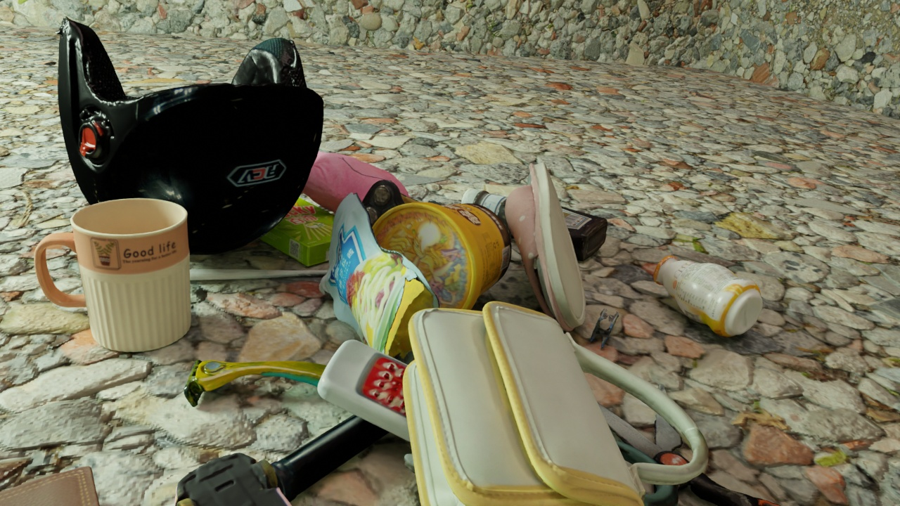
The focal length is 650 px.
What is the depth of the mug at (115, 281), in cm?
53.2
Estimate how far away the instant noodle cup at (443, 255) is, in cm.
62.9
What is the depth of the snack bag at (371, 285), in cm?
55.9
